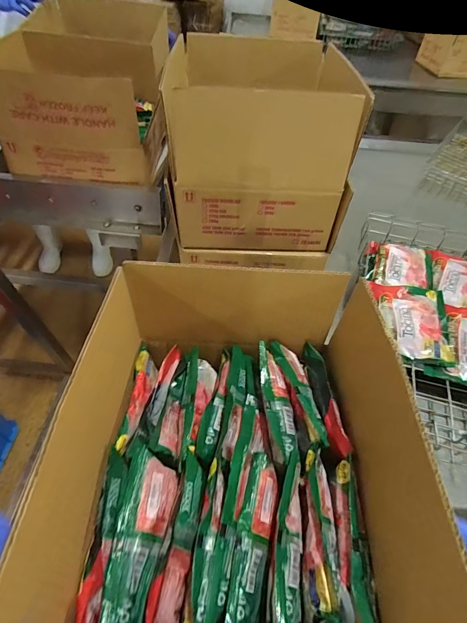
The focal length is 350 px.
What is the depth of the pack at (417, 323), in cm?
58.1
